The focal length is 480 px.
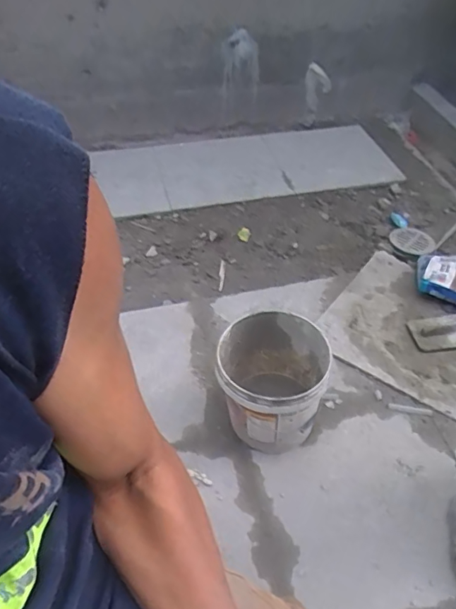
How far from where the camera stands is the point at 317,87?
2692 mm

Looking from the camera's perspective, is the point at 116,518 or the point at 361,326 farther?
the point at 361,326

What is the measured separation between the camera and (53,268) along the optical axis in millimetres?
214

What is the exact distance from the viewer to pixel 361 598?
3.564ft

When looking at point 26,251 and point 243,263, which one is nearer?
point 26,251

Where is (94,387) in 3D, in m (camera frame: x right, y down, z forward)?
(-0.078, 0.049, 0.287)

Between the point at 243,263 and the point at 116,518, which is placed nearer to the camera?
the point at 116,518

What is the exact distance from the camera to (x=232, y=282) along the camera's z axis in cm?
191.0

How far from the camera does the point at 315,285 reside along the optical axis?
5.896 ft

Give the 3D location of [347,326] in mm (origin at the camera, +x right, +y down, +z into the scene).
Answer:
(414, 78, 1649)

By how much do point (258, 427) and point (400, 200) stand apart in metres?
1.36

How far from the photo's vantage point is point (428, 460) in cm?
129.5

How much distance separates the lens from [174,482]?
0.38 metres

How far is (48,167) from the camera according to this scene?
0.21 meters

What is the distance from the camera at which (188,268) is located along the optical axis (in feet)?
6.57

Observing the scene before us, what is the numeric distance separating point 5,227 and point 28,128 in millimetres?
42

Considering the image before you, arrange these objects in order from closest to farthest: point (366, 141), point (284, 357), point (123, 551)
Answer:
point (123, 551) < point (284, 357) < point (366, 141)

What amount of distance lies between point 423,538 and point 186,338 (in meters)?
0.97

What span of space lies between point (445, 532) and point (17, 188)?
51.54 inches

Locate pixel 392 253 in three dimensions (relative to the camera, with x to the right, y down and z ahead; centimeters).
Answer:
(64.5, -19.5, 189.1)

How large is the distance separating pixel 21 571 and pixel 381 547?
113.6cm

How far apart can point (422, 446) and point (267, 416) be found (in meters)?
0.49

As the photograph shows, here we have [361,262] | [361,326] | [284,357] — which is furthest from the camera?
[361,262]
